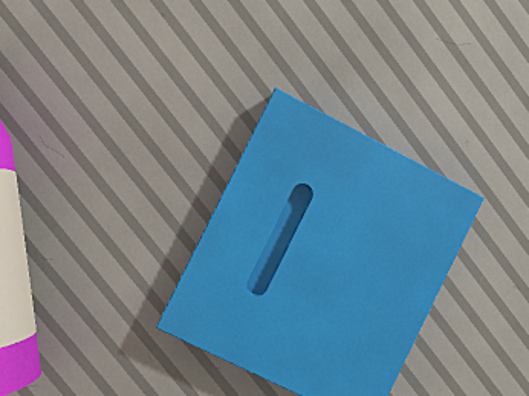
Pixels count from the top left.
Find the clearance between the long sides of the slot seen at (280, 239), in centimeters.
0.8
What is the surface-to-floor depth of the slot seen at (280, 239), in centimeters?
0.6
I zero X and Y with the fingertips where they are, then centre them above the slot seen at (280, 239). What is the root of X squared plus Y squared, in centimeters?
3.8
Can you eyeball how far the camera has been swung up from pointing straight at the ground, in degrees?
6
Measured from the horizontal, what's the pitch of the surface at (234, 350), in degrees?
0
